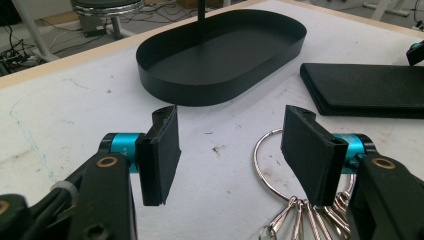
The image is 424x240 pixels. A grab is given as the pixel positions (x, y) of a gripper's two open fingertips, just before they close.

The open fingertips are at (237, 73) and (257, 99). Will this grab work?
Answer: Yes

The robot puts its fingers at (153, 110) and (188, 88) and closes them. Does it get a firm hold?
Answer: Yes

